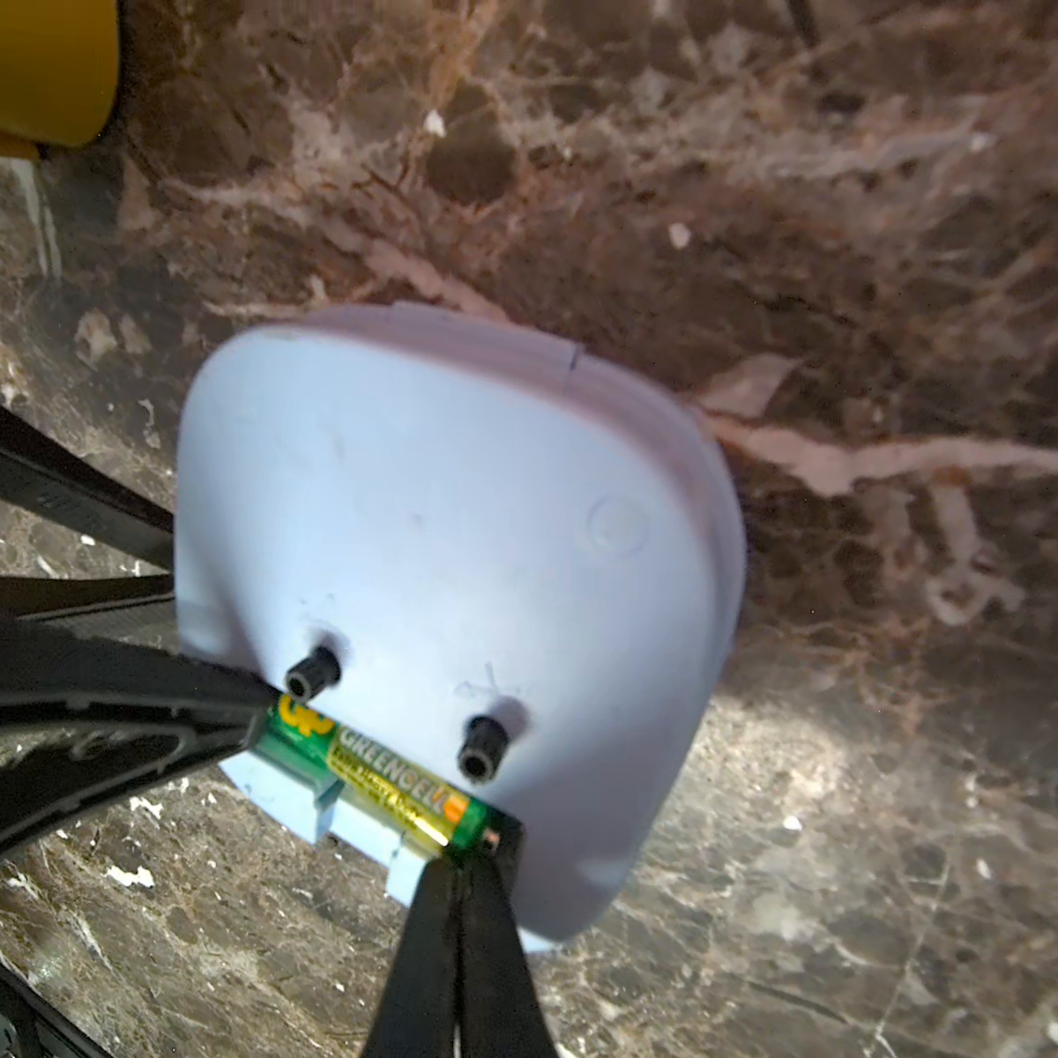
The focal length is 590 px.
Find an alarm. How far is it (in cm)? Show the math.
Position in the image: (436, 514)
Edges: (225, 344), (690, 747)
Apparent size = √((690 − 225)² + (747 − 344)²) = 615 px
True size ≈ 7.5 cm
Depth = focal length × true size / apparent size = 590 × 7.5 / 615 = 7.2 cm
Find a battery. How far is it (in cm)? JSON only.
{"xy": [373, 768], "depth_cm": 9.6}
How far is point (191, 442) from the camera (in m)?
0.085
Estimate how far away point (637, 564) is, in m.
0.067
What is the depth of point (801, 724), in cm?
10.5
